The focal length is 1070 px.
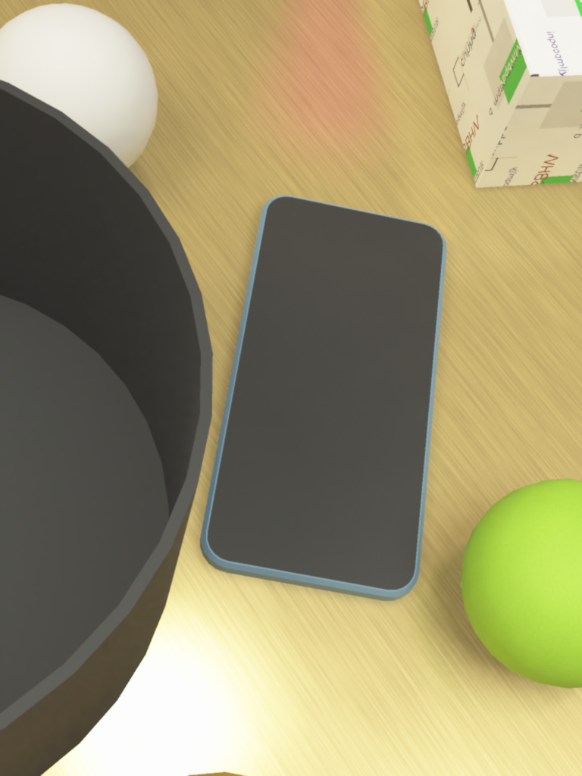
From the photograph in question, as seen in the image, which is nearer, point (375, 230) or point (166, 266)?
point (166, 266)

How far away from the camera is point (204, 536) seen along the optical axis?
0.358 m

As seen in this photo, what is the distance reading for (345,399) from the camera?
0.389 m

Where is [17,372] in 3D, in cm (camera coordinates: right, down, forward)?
(-9.7, -0.6, 37.9)

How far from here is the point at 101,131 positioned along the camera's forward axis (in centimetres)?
37.7

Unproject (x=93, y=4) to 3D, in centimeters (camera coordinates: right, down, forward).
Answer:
(-8.6, -16.7, 46.7)

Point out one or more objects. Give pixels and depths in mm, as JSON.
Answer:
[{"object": "ball", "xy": [84, 73], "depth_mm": 368}]

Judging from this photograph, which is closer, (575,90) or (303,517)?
(303,517)

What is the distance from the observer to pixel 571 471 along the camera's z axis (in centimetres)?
39.8

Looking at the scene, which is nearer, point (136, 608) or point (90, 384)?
point (136, 608)

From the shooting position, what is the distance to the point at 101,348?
0.381m

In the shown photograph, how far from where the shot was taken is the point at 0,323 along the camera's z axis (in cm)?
38.6

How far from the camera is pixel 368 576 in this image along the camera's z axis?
0.360m

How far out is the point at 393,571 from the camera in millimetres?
362

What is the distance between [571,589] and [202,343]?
134mm

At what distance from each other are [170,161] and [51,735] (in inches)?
9.53

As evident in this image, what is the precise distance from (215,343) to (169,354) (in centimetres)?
8.6

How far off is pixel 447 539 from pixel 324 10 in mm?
253
